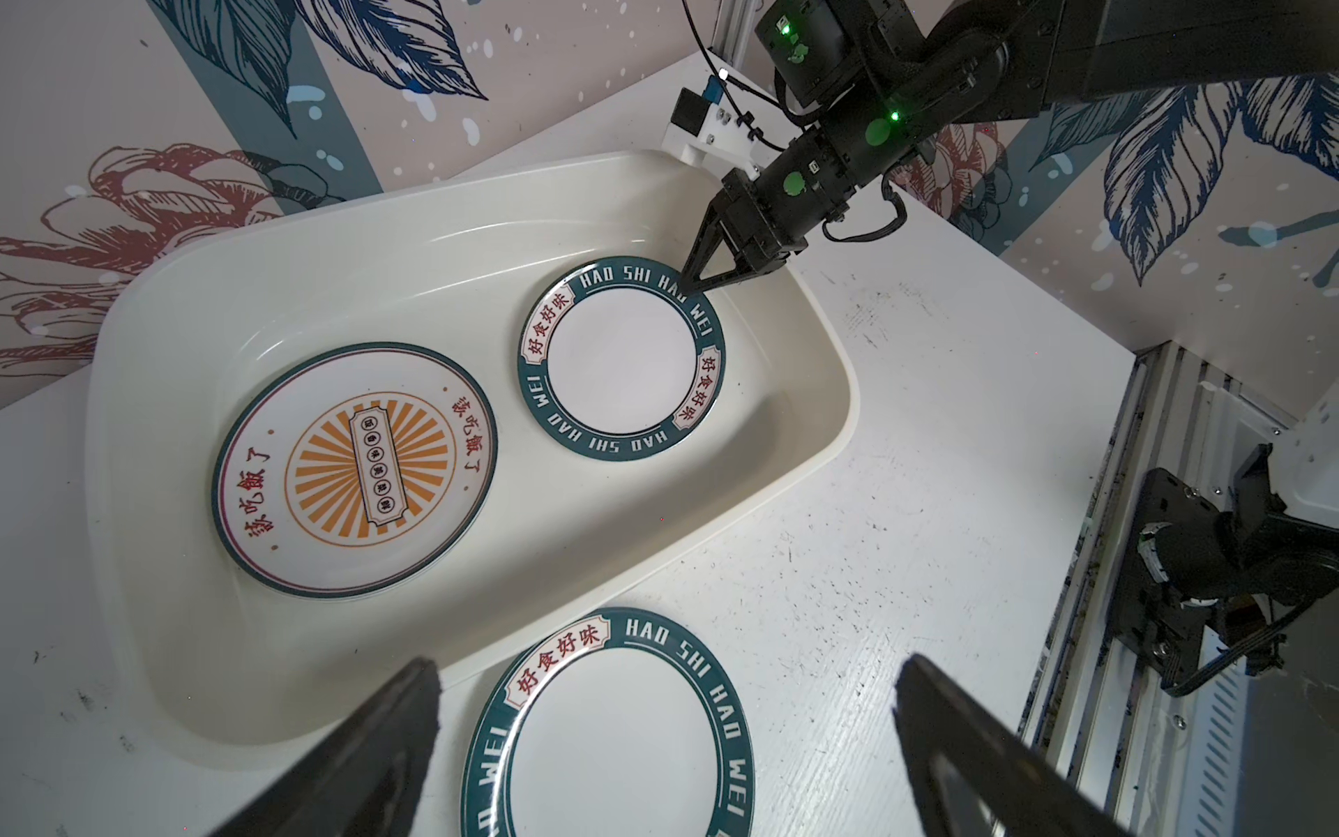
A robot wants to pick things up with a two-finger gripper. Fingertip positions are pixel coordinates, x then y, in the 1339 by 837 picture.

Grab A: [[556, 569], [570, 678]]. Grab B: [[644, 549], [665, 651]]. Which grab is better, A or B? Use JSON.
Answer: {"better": "A", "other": "off_balance"}

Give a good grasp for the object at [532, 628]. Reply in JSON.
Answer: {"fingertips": [[557, 592], [577, 646]]}

